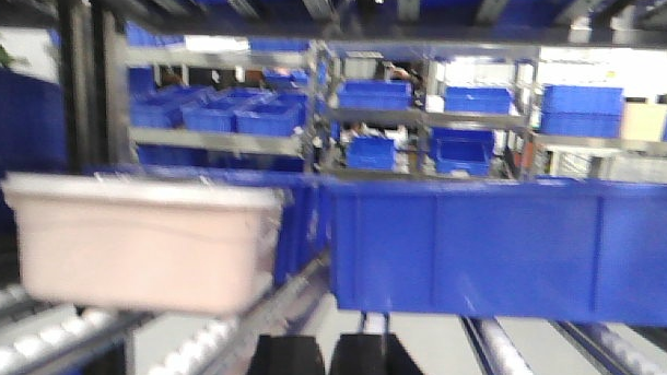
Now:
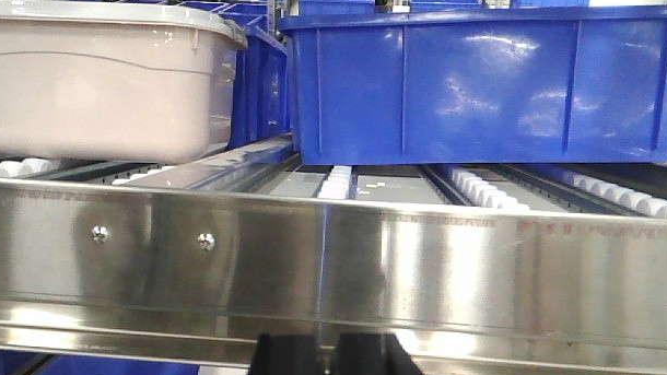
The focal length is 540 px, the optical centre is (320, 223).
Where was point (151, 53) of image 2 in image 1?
[210, 229]
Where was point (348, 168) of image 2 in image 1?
[381, 315]
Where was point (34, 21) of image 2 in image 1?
[112, 199]
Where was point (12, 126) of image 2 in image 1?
[84, 282]
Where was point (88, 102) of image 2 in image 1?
[152, 266]
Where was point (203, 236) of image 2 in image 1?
out of view
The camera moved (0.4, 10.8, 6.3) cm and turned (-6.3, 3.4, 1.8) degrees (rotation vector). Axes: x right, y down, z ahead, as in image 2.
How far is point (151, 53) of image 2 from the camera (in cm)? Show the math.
Same point in image 1: (210, 229)
Lens distortion: small
Without the rotation = (210, 229) rotated by (6.3, -3.4, -1.8) degrees = (175, 173)
Disparity in y = 173 − 53 = 120 px
Pixels from centre = 173 − 223 = -50 px
Depth = (focal length × move down − pixels from centre × move ahead) / disparity = (540 × 10.8 − (-50) × 6.3) / 120 = (5832 − (-315)) / 120 = 6147 / 120 = 51.2 cm
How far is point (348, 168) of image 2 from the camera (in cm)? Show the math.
Same point in image 1: (381, 315)
Lens distortion: small
Without the rotation = (381, 315) rotated by (6.3, -3.4, -1.8) degrees = (350, 253)
Disparity in y = 253 − 168 = 85 px
Pixels from centre = 253 − 223 = 30 px
Depth = (focal length × move down − pixels from centre × move ahead) / disparity = (540 × 10.8 − 30 × 6.3) / 85 = (5832 − 189) / 85 = 5643 / 85 = 66.4 cm
